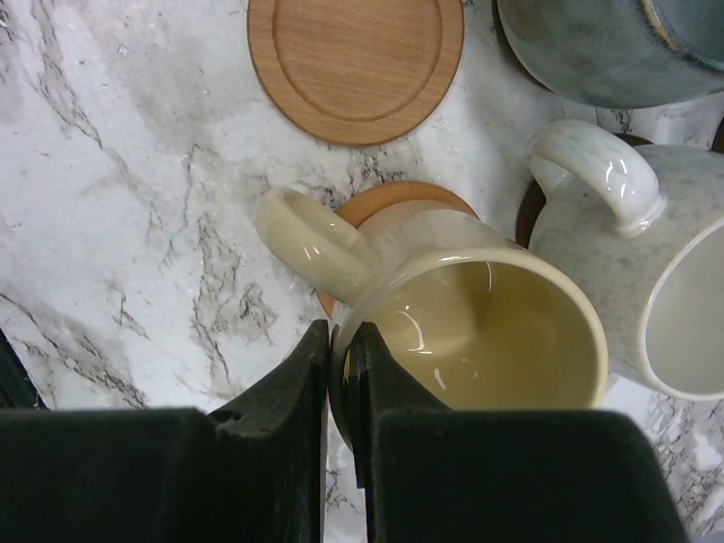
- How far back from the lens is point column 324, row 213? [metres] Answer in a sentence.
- Along the camera's viewing axis, point column 324, row 213 is 0.151 m out.
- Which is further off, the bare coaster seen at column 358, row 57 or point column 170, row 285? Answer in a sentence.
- Of the two, the bare coaster seen at column 358, row 57 and point column 170, row 285, the farther is point column 170, row 285.
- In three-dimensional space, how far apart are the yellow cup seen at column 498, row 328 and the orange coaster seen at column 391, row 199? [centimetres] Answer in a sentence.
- The vector from the yellow cup seen at column 498, row 328 to the orange coaster seen at column 391, row 199 has a length of 7.6 cm.
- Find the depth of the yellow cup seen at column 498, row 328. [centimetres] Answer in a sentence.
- The camera sees the yellow cup seen at column 498, row 328 at a depth of 17.9 cm.
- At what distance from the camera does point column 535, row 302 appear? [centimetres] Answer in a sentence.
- From the viewpoint of this photo, point column 535, row 302 is 15.8 cm away.
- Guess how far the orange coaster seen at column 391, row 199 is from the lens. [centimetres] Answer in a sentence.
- The camera sees the orange coaster seen at column 391, row 199 at a depth of 20.9 cm.
